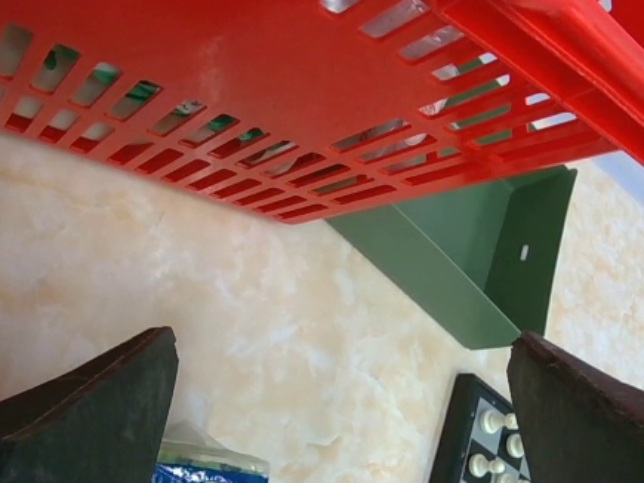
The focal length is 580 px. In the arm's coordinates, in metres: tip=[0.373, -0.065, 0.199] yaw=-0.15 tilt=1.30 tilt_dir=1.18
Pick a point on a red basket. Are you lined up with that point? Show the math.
Red basket: pixel (299, 48)
Going straight down, the gripper lands at: (101, 405)
Offset right in the picture ≈ -0.008 m, ignoring height (the point only appears right of the landing spot because of the viewpoint)
Offset up in the picture ≈ 0.095 m
Picture right, in the arm's axes = (cos(yaw), sin(yaw)) = (cos(-0.15), sin(-0.15)) = (0.989, -0.149)
Picture up, in the arm's axes = (-sin(yaw), cos(yaw)) = (0.149, 0.989)
Move = offset right · picture right + offset up · picture up = -0.008 · (0.989, -0.149) + 0.095 · (0.149, 0.989) = (0.006, 0.095) m
Target = tip + move = (0.373, -0.065) + (0.006, 0.095) = (0.379, 0.030) m
Length of the move = √(0.006² + 0.095²) = 0.095 m
Lined up (within 0.02 m)? 0.095 ≥ 0.02, so no
